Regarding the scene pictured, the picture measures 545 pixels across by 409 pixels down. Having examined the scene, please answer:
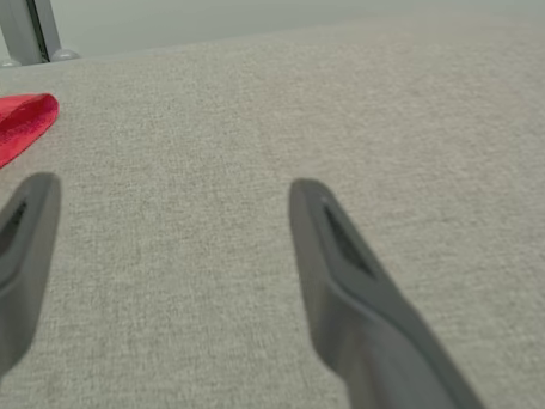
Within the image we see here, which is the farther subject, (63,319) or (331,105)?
(331,105)

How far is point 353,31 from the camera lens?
0.405 meters

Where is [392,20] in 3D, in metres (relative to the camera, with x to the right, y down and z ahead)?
(0.083, -0.130, 0.420)

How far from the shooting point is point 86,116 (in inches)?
12.05

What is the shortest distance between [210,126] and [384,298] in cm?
22.2

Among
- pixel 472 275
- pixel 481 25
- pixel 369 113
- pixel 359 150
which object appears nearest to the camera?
pixel 472 275

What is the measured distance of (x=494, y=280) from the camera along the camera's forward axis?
0.722 ft

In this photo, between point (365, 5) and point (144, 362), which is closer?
point (144, 362)

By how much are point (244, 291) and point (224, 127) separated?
10.9 cm

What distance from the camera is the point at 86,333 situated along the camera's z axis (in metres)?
0.196

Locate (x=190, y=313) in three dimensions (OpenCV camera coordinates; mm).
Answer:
(-29, 38, 204)

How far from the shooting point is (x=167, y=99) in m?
0.320

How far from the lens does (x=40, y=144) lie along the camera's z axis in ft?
0.929

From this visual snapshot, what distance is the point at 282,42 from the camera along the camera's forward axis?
0.392 metres

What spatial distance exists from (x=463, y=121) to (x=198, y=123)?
0.423ft

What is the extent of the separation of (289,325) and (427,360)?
0.426 feet

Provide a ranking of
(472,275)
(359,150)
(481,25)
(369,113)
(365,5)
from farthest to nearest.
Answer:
1. (365,5)
2. (481,25)
3. (369,113)
4. (359,150)
5. (472,275)

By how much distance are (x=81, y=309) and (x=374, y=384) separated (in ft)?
0.501

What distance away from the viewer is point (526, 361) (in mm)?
195

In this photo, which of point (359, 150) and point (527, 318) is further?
point (359, 150)

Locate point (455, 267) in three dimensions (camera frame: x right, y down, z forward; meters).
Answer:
(0.065, 0.022, 0.224)

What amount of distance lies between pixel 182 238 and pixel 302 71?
15.9cm

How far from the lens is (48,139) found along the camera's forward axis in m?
0.287
